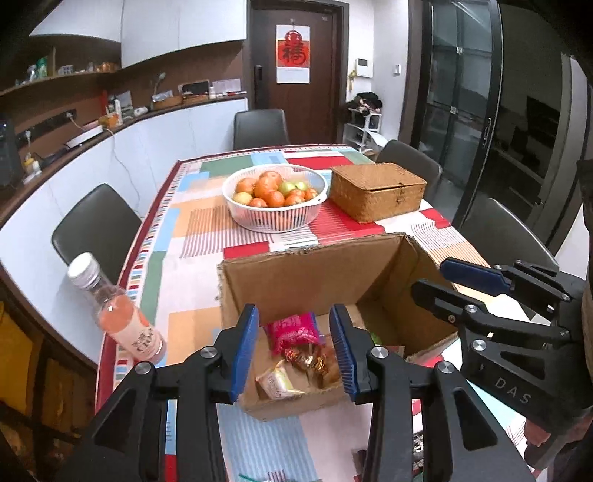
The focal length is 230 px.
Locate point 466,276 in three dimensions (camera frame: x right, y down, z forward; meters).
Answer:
(0.123, 0.017, 0.128)

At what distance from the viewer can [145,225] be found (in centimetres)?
54.4

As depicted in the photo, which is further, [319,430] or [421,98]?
[421,98]

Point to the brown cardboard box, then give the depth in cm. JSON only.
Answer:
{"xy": [326, 286], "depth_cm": 29.6}

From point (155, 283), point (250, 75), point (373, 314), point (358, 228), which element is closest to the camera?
point (373, 314)

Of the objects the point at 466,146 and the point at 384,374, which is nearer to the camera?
the point at 384,374

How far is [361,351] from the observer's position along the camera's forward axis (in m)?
0.081

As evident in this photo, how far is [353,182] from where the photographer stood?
1.659ft

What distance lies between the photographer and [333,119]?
2.129m

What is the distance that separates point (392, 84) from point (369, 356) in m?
2.261

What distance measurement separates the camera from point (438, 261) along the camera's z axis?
44.5 cm

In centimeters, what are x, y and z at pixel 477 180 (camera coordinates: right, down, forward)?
(121.4, -47.8, 108.3)

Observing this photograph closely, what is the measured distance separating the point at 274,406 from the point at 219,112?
6.201 feet

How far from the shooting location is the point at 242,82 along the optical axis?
1542mm

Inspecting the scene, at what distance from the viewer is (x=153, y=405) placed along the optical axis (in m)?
0.054

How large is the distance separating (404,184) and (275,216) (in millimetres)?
343

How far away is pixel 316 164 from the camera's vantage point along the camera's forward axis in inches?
33.44

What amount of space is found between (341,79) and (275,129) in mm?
1051
